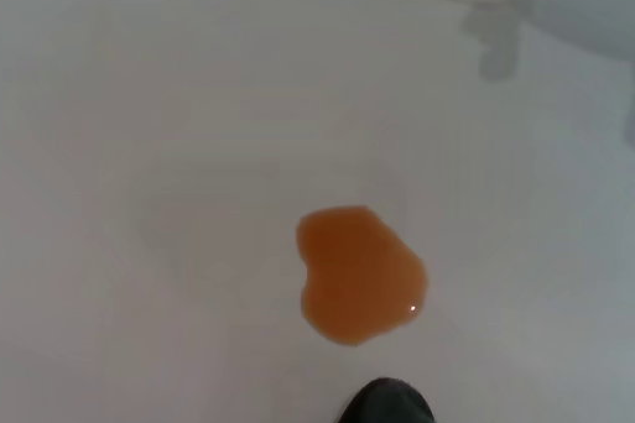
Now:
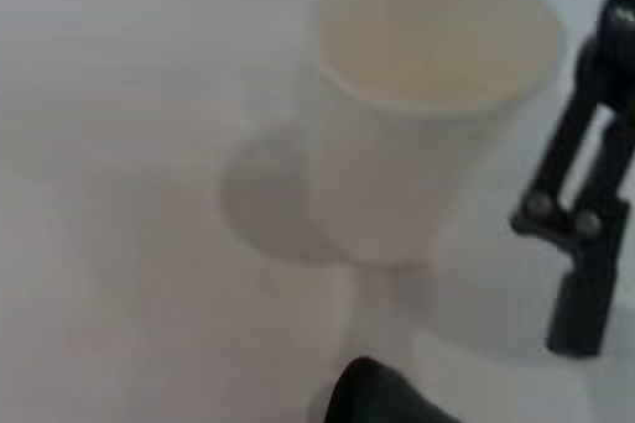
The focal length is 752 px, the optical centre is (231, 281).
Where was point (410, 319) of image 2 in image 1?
[473, 33]
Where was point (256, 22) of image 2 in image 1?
out of view
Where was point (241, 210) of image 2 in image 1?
out of view
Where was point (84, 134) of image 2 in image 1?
out of view
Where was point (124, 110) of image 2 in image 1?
out of view
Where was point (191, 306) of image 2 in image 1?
out of view
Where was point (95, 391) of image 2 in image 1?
[231, 33]
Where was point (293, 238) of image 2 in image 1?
out of view
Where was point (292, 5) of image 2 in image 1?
out of view
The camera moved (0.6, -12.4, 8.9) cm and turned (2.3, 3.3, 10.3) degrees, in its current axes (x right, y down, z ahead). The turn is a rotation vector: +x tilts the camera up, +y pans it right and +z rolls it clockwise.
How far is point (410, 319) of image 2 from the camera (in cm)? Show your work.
Match in image 1: (473, 33)
Lens distortion: small
Corrected for the turn = (473, 33) rotated by (-2.3, -3.3, -10.3) degrees = (380, 35)
Disparity in y = 35 - 319 = -284 px
Pixels from centre = 35 - 281 = -246 px
Depth = (focal length * move down - pixels from centre * move ahead) / disparity = (752 * (-12.4) - (-246) * 8.9) / (-284) = (-9324.8 - (-2189.4)) / (-284) = -7135.4 / (-284) = 25.1 cm
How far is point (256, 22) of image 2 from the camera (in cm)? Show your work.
Match in image 1: out of view, so can't triangulate
Depth by eye ~ 34.7 cm
